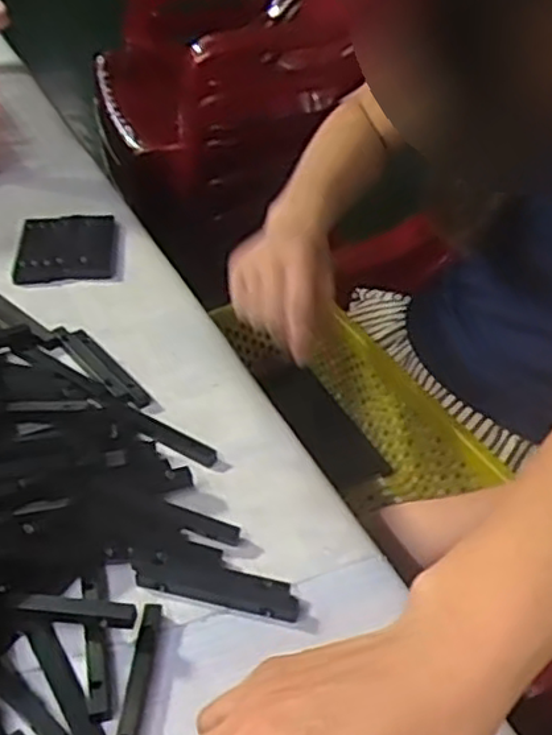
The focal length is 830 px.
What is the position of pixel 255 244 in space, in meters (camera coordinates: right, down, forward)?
(-0.014, -0.086, 0.595)

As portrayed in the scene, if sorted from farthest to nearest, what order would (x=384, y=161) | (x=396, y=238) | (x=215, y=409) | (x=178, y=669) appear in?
(x=396, y=238)
(x=384, y=161)
(x=215, y=409)
(x=178, y=669)

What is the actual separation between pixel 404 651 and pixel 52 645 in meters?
0.164

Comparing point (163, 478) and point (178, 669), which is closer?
point (178, 669)

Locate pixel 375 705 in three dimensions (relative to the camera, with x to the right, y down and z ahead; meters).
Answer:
(0.031, 0.106, 0.252)

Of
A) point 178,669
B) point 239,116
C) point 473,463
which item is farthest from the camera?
point 239,116

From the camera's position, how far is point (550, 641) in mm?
259

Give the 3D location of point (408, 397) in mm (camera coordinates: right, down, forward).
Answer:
(108, 25, 670)

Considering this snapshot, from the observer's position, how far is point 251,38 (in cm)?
97.7

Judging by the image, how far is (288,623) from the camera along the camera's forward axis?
1.197 feet

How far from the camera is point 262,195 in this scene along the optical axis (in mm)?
1111

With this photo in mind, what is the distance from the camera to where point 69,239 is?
59.2cm

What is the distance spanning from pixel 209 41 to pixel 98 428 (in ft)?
2.223

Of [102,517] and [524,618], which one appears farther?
[102,517]

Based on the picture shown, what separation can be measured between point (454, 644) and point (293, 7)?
1346mm

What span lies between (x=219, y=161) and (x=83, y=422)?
0.734 metres

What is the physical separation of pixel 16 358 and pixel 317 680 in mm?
299

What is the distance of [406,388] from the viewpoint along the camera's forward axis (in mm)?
671

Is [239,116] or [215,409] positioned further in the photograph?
[239,116]

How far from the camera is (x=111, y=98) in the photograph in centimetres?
120.0

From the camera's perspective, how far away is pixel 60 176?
686 millimetres

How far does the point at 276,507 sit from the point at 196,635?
0.085 meters

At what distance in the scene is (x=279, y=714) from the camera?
25.7cm
